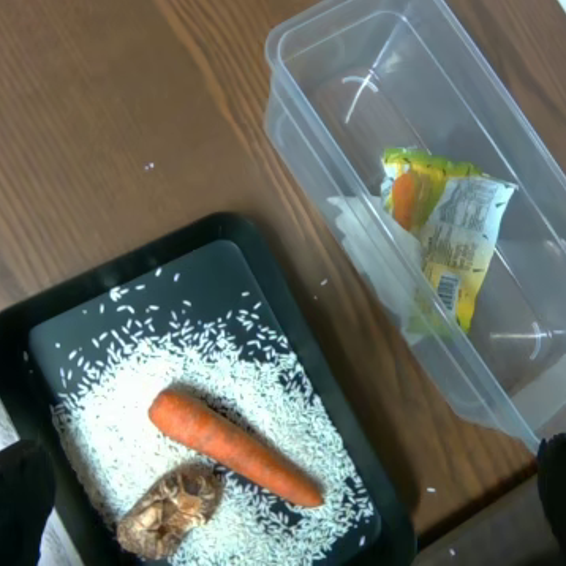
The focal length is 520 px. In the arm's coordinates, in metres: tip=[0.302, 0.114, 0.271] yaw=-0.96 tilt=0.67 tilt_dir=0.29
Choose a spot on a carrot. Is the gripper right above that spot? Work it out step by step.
Carrot: pixel (184, 416)
Spot straight below the gripper: (198, 394)
Gap right in the picture ≈ -0.010 m
Gap up in the picture ≈ -0.013 m
Picture right, in the arm's axes = (cos(yaw), sin(yaw)) = (cos(-0.96), sin(-0.96)) = (0.574, -0.819)
Picture up, in the arm's axes = (-sin(yaw), cos(yaw)) = (0.819, 0.574)
Move = gap right × picture right + gap up × picture up = -0.010 × (0.574, -0.819) + (-0.013) × (0.819, 0.574) = (-0.016, 0.001) m
New position = tip + move = (0.302, 0.114) + (-0.016, 0.001) = (0.286, 0.115) m
Distance to move = √((-0.016)² + 0.001²) = 0.016 m
Lined up (within 0.02 m)? 0.016 < 0.02, so yes
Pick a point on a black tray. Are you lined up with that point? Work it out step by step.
Black tray: pixel (26, 381)
Spot straight below the gripper: (198, 394)
Gap right in the picture ≈ -0.113 m
Gap up in the picture ≈ 0.008 m
Picture right, in the arm's axes = (cos(yaw), sin(yaw)) = (cos(-0.96), sin(-0.96)) = (0.574, -0.819)
Picture up, in the arm's axes = (-sin(yaw), cos(yaw)) = (0.819, 0.574)
Move = gap right × picture right + gap up × picture up = -0.113 × (0.574, -0.819) + 0.008 × (0.819, 0.574) = (-0.058, 0.097) m
New position = tip + move = (0.302, 0.114) + (-0.058, 0.097) = (0.244, 0.211) m
Distance to move = √((-0.058)² + 0.097²) = 0.113 m
Lined up (within 0.02 m)? 0.113 ≥ 0.02, so no
